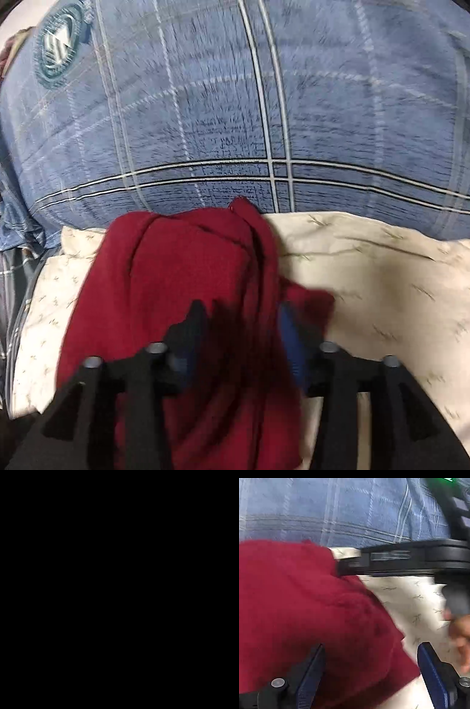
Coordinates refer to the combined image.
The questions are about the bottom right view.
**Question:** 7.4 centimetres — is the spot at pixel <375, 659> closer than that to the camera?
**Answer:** No

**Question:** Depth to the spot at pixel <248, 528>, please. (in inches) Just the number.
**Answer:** 9.3

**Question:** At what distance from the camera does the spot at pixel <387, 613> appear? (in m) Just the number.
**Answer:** 0.224

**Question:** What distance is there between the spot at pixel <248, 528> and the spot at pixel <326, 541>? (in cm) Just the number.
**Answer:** 13.4

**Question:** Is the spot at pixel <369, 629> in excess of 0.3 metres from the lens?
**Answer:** No

